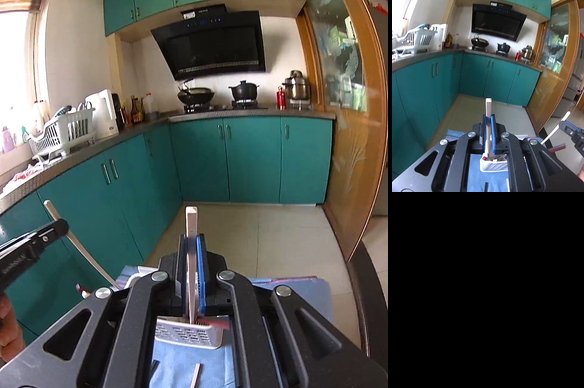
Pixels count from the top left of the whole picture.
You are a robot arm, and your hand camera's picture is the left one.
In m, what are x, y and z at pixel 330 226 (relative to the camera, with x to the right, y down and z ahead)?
(1.058, 0.251, 1.120)

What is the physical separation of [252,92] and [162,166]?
0.952 meters

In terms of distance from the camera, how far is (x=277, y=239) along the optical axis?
1145 mm

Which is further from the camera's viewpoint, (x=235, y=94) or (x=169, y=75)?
(x=169, y=75)

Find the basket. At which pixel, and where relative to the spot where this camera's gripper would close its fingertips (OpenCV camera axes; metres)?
(189, 333), offset (-0.007, 0.170, 0.086)

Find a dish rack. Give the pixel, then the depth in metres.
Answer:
(61, 134), 0.599 metres

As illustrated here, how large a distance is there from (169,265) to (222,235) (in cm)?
123.0

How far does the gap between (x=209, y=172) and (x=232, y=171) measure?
0.620ft

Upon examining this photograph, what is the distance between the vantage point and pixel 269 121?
1158 millimetres

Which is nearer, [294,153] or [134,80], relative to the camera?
[294,153]

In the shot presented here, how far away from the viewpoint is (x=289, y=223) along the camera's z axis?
1.258 meters

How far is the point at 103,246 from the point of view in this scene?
2.497 feet

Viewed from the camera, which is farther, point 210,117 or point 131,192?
point 210,117

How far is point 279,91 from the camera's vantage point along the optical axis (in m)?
1.380

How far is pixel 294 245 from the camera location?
3.487 feet

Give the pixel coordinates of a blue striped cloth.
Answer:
(177,361)

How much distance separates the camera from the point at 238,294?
2.59 inches

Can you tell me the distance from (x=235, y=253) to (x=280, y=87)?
4.914 ft

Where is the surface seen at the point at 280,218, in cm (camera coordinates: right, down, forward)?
(67.9, 19.5, 132.0)

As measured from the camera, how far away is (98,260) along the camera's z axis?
2.354ft
